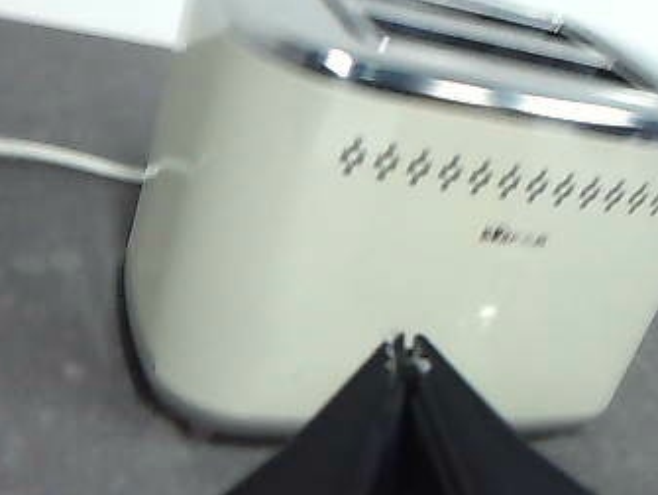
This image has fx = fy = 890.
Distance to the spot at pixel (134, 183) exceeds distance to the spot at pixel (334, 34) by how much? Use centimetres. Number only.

23.8

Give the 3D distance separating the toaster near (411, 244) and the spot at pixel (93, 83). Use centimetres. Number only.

40.0

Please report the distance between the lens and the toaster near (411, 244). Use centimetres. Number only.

34.0

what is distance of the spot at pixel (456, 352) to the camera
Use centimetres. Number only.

38.0

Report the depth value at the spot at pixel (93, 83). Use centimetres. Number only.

66.3

